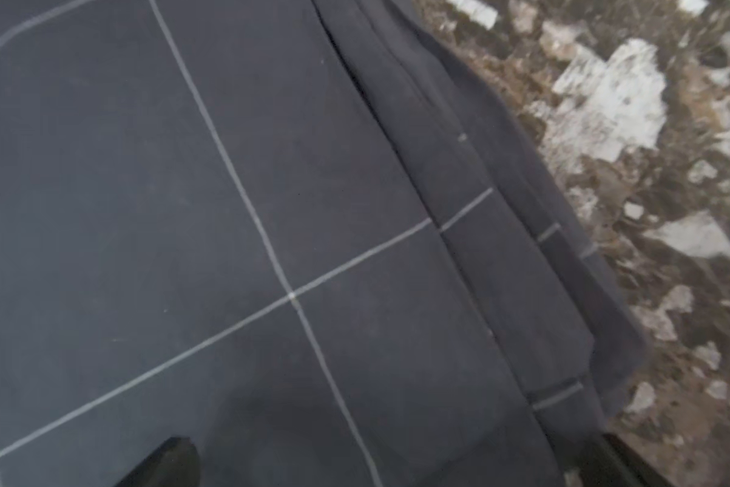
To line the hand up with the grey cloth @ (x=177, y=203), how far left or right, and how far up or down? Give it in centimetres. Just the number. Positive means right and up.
[-5.6, 4.5]
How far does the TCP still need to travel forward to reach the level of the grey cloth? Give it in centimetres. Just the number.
3.7
